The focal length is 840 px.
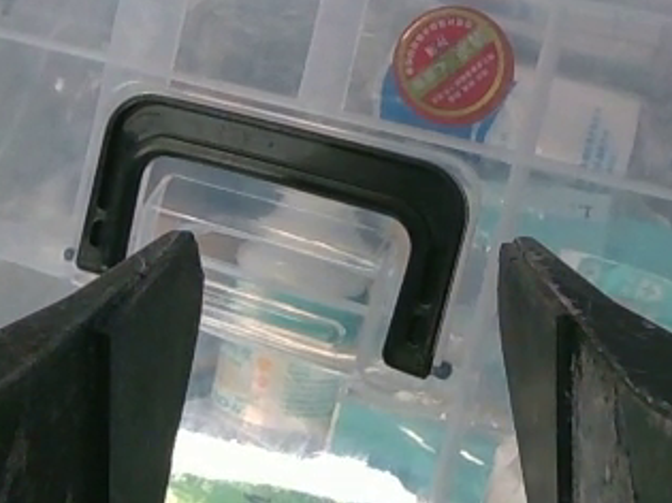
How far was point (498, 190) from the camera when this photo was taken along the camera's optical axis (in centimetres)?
15.5

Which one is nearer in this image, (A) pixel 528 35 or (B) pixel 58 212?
(A) pixel 528 35

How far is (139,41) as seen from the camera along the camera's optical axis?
175 millimetres

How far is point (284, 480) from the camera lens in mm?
180

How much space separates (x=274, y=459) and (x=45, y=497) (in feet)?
0.311

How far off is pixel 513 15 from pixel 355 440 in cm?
8.9

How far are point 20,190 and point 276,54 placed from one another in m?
0.067

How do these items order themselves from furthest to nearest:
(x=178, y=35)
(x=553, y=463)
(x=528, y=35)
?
(x=178, y=35) → (x=528, y=35) → (x=553, y=463)

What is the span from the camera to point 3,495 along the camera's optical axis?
7.9 centimetres

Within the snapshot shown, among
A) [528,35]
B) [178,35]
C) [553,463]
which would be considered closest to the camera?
[553,463]

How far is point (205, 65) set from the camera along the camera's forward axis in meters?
0.171

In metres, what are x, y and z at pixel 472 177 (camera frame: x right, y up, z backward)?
(0.026, 0.014, -0.156)

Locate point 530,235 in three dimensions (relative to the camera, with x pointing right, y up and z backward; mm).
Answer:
(36, 3, -155)

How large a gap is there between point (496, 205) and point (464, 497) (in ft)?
0.194

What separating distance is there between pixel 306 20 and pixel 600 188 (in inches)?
2.59

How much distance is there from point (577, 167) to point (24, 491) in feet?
0.352

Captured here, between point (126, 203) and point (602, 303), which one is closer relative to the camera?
point (602, 303)

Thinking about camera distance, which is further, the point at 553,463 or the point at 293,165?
the point at 293,165

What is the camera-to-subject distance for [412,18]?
15.8 cm

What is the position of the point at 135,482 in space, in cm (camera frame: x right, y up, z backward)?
(-2.7, -3.1, -11.8)

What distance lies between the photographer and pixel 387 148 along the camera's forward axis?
16.0cm

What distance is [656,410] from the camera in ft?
0.227

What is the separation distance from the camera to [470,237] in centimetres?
15.6
